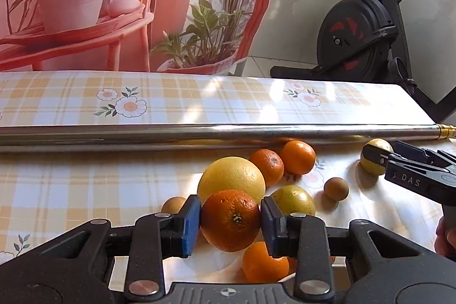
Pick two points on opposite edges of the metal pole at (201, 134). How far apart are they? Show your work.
Actual size: about 2.4 cm
Edges: (201, 124), (201, 148)
Size in pixels = 148 - 124 = 24 px
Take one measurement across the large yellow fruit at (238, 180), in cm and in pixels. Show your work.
Actual size: about 5.3 cm
Edges: (200, 180), (264, 180)
Size in pixels = 264 - 200 = 64 px
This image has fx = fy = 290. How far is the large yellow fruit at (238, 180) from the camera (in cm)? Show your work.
Distance from the camera = focal length * actual size / size in pixels = 290 * 5.3 / 64 = 24.0 cm
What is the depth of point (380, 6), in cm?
101.1
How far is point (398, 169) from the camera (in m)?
0.252
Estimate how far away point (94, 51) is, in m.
0.543
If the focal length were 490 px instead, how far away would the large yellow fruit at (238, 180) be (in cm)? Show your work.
Distance from the camera = focal length * actual size / size in pixels = 490 * 5.3 / 64 = 40.6 cm
